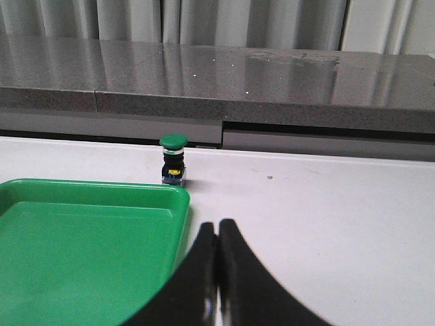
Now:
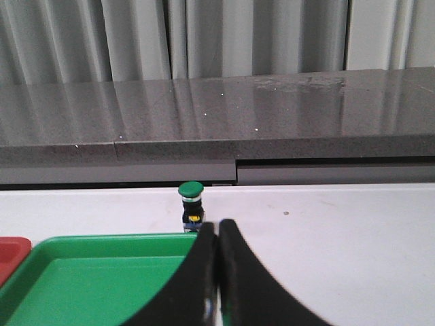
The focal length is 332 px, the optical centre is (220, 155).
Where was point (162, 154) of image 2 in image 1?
[145, 108]
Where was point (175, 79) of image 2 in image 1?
[165, 43]
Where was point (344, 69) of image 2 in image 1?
[339, 50]
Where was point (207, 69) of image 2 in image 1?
[199, 38]
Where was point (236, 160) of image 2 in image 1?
[223, 122]
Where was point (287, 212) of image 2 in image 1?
[271, 177]
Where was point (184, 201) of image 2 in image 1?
[165, 153]
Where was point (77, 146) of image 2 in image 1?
[54, 91]
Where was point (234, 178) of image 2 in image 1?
[219, 141]
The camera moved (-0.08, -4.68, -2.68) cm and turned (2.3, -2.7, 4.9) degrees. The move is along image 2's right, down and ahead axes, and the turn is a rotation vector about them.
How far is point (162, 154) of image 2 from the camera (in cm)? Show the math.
Match in image 1: (145, 108)
Lens distortion: small
With the camera's turn undone = (145, 108) rotated by (-2.3, 2.7, -4.9) degrees = (158, 128)
Disparity in y = 128 - 154 = -26 px
Pixels from centre = 128 - 155 = -27 px
Depth = (focal length * move down - pixels from centre * move ahead) / disparity = (332 * (-4.68) - (-27) * (-2.68)) / (-26) = (-1553.76 - 72.36) / (-26) = -1626.12 / (-26) = 62.5 cm
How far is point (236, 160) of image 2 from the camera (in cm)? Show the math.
Match in image 1: (223, 122)
Lens distortion: small
With the camera's turn undone = (223, 122) rotated by (-2.3, 2.7, -4.9) degrees = (236, 135)
Disparity in y = 135 - 160 = -25 px
Pixels from centre = 135 - 155 = -20 px
Depth = (focal length * move down - pixels from centre * move ahead) / disparity = (332 * (-4.68) - (-20) * (-2.68)) / (-25) = (-1553.76 - 53.6) / (-25) = -1607.36 / (-25) = 64.3 cm
